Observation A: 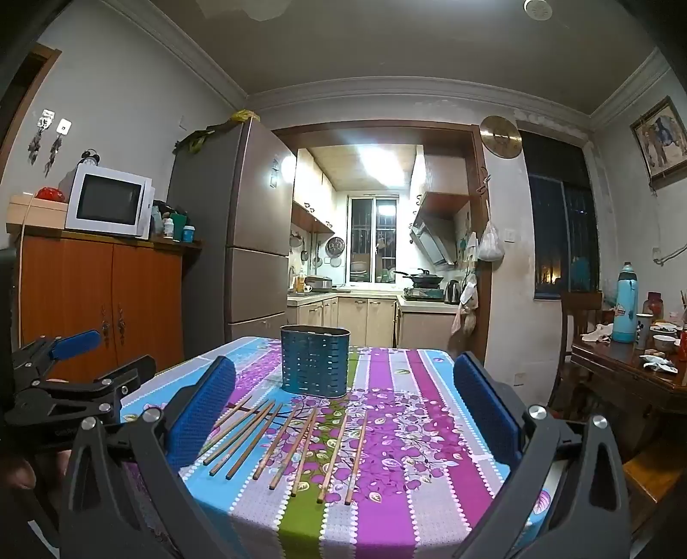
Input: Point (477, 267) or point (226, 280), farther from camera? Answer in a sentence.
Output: Of point (477, 267) and point (226, 280), the one with the larger depth is point (477, 267).
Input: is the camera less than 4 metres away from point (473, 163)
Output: yes
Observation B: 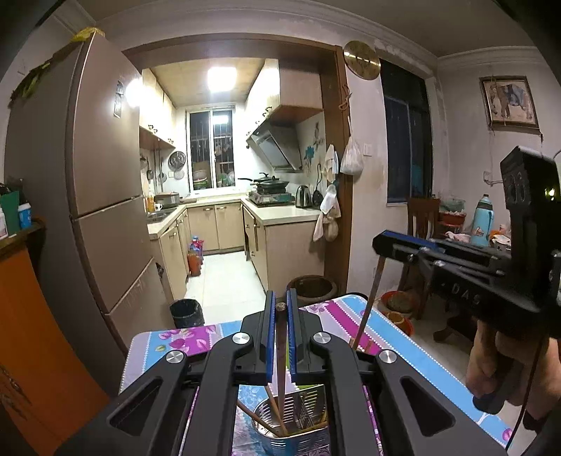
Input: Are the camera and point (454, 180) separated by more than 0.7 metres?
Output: yes
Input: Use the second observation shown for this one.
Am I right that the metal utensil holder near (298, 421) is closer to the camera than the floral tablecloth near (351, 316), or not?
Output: yes
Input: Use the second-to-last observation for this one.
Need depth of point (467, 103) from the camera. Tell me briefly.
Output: By my estimate, point (467, 103) is 1.51 metres from the camera.
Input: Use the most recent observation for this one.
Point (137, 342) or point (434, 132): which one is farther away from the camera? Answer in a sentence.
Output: Between point (137, 342) and point (434, 132), the greater distance from the camera belongs to point (434, 132).
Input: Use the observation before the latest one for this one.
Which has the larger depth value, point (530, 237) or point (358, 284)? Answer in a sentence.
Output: Comparing point (530, 237) with point (358, 284), the object at greater depth is point (358, 284).
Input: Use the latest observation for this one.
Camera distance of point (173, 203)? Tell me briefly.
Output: The picture puts point (173, 203) at a depth of 2.57 metres.
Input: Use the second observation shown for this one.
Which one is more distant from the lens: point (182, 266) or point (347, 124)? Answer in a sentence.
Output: Comparing point (182, 266) with point (347, 124), the object at greater depth is point (182, 266).
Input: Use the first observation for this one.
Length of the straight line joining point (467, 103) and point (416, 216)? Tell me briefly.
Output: The distance of point (467, 103) from point (416, 216) is about 1.28 metres.
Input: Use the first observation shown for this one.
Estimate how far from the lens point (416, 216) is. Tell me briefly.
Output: By my estimate, point (416, 216) is 2.55 metres from the camera.
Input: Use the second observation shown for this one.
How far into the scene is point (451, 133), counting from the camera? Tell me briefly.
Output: Point (451, 133) is at a depth of 1.51 metres.
